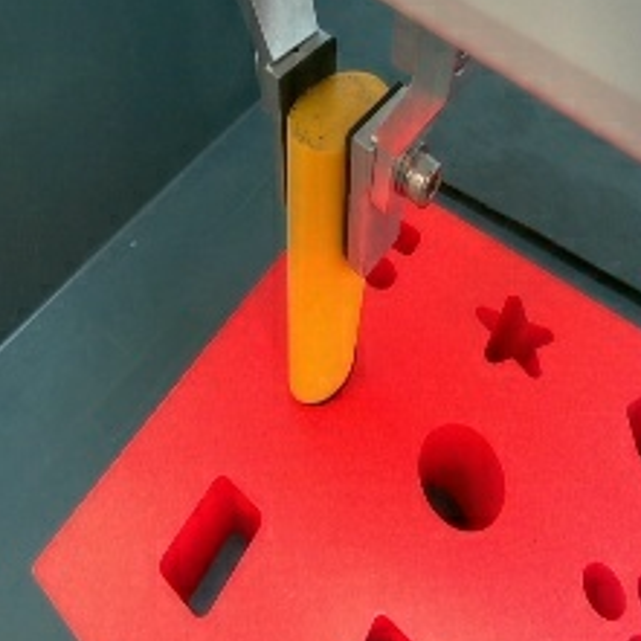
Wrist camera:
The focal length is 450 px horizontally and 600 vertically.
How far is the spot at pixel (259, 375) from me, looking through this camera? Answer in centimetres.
20.6
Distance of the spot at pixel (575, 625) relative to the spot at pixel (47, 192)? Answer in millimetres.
311
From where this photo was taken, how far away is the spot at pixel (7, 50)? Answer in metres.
0.234
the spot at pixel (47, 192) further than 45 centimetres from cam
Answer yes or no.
No
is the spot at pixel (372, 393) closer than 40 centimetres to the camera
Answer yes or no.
Yes
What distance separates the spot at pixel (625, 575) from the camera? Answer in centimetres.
17.0
